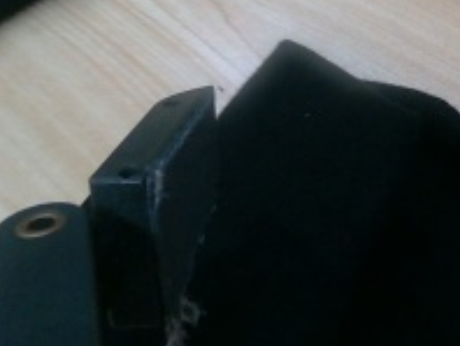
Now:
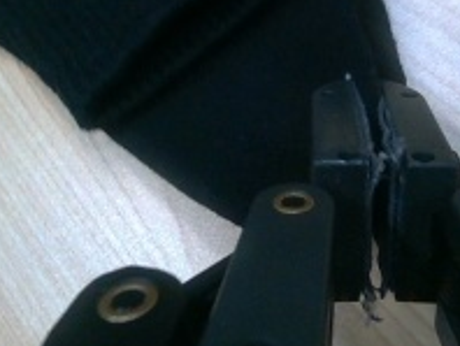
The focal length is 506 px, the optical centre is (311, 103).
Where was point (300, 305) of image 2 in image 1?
on the gripper
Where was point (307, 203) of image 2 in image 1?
on the gripper
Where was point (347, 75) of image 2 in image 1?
moved
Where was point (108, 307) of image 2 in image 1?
on the gripper
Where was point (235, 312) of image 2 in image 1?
on the gripper
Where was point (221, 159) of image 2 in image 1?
out of view
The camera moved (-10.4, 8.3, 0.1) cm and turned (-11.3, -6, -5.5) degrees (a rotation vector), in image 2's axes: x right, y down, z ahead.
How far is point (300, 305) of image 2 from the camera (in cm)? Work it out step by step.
Same point in image 1: it moves with the camera, so can't triangulate
Depth by eye ≈ 5.5 cm
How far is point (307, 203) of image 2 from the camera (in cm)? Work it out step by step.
Same point in image 1: it moves with the camera, so can't triangulate
Depth by eye ≈ 7.4 cm
